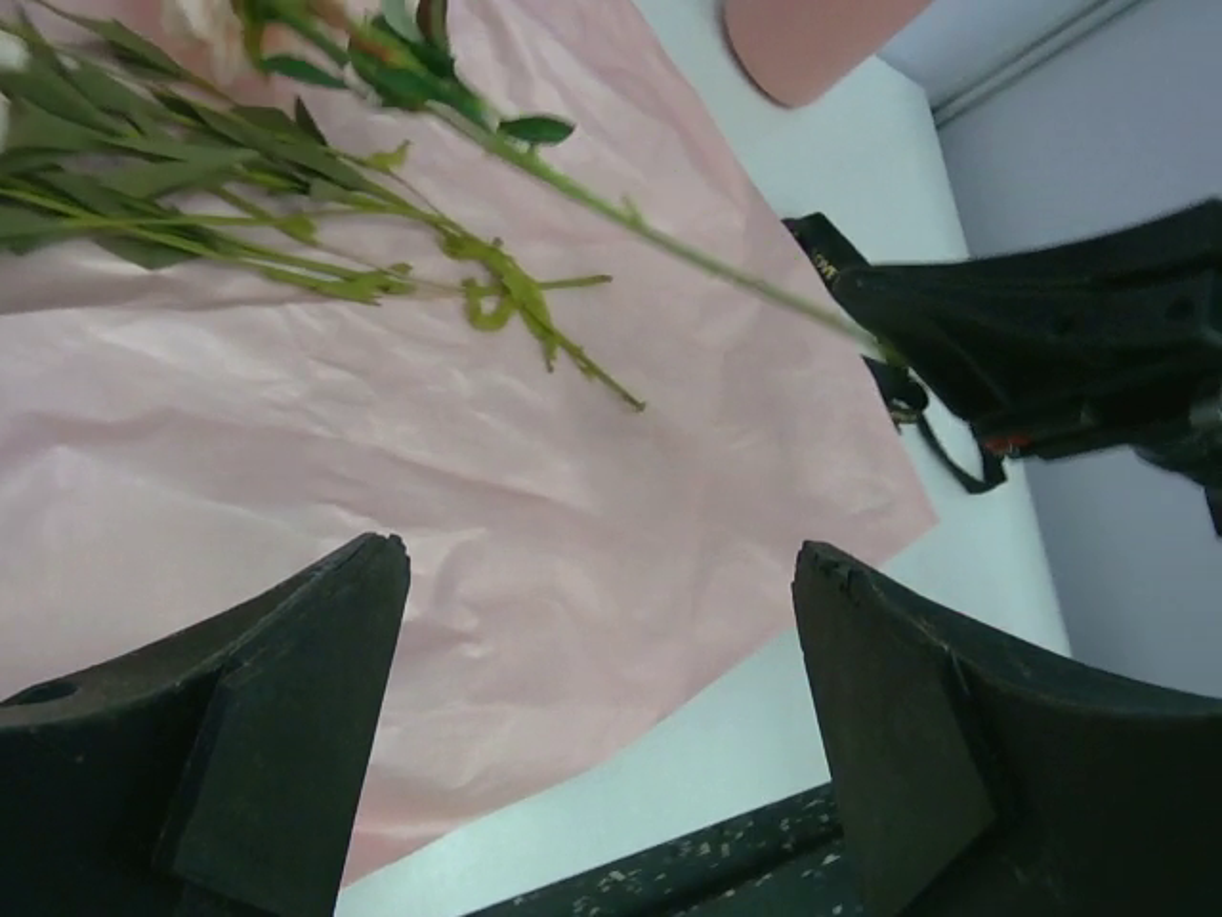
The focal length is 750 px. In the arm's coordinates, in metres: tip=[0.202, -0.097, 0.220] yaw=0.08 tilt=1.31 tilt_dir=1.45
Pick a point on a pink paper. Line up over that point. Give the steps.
Pink paper: pixel (205, 425)
Going straight down, the gripper lands at: (307, 653)
Offset right in the image: about -0.052 m
Offset up in the image: about 0.084 m
Image right, in the arm's axes = (cos(yaw), sin(yaw)) = (cos(0.08), sin(0.08)) = (0.997, 0.080)
Image up, in the arm's axes = (-sin(yaw), cos(yaw)) = (-0.080, 0.997)
Move = offset right * image right + offset up * image up = -0.052 * (0.997, 0.080) + 0.084 * (-0.080, 0.997) = (-0.059, 0.080) m
Target = tip + move = (0.202, -0.097) + (-0.059, 0.080) = (0.143, -0.017) m
Length of the move = sqrt((-0.059)^2 + 0.080^2) = 0.099 m
Lined up before moving (within 0.02 m)? 0.099 >= 0.02, so no
